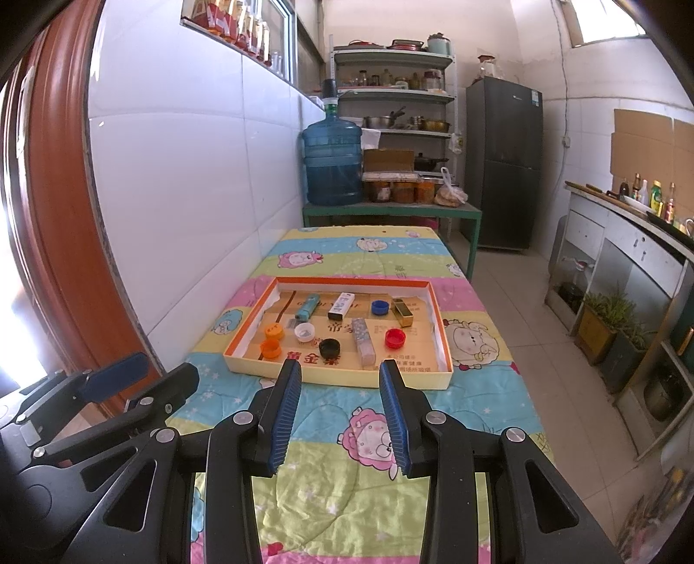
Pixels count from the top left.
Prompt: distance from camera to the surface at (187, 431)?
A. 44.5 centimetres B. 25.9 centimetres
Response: B

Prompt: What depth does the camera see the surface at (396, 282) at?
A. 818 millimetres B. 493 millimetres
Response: B

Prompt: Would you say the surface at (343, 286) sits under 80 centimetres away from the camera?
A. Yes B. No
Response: A

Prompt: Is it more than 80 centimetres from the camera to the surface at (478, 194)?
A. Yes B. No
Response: A

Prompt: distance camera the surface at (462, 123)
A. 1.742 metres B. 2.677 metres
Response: A

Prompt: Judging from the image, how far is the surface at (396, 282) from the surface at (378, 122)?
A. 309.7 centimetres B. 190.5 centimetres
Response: B

